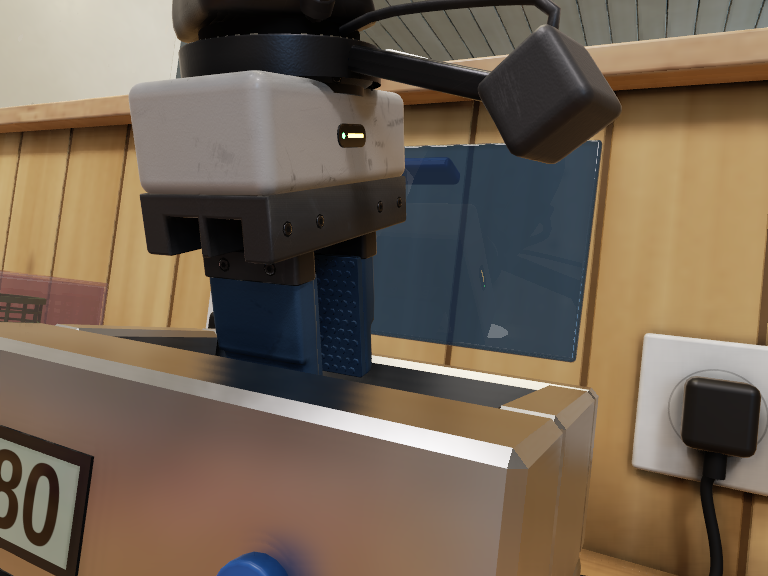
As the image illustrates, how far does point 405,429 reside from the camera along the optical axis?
105 mm

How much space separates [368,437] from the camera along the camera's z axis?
10.6 cm

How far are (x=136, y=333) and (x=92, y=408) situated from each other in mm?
113

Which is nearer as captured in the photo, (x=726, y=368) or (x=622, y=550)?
(x=726, y=368)

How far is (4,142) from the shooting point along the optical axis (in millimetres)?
678

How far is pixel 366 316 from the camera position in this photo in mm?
228

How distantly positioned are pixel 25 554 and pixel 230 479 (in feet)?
0.243

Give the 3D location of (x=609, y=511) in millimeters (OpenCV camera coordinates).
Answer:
(143, 141, 346)

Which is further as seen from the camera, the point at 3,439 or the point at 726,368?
the point at 726,368

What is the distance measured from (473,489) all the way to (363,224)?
0.126 metres

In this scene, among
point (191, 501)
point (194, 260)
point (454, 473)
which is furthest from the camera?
point (194, 260)

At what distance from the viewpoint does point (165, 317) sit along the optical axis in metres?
0.530

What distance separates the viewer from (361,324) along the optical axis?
0.741ft

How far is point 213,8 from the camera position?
15.7 cm

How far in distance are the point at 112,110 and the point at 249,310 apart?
46.4 cm

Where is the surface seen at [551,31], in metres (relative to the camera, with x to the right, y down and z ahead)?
(0.040, -0.061, 0.129)

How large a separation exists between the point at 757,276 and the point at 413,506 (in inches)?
12.30

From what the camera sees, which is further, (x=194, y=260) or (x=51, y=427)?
(x=194, y=260)

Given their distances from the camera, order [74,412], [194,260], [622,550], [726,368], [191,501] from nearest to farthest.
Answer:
[191,501], [74,412], [726,368], [622,550], [194,260]

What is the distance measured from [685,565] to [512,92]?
1.056 ft

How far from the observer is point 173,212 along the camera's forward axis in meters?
0.171

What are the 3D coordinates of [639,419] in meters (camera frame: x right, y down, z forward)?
(0.158, 0.081, 0.337)

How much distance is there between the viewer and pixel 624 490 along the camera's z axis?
0.343m
